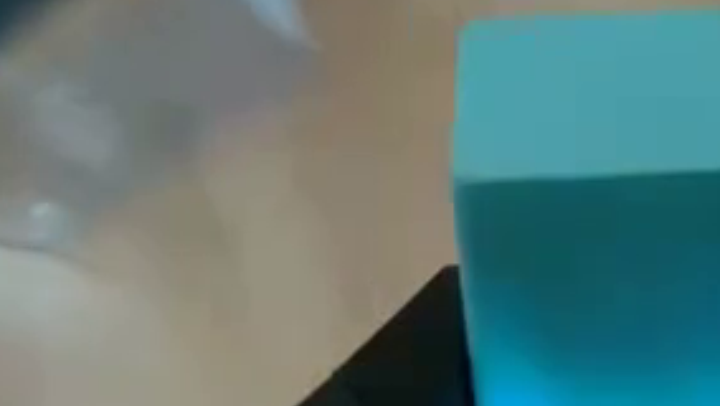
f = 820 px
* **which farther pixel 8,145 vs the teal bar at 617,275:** pixel 8,145
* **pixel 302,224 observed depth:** 0.417 m
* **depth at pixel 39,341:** 0.494 m
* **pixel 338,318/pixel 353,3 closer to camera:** pixel 338,318
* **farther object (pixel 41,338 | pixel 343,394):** pixel 41,338
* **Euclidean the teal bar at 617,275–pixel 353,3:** 0.401 m
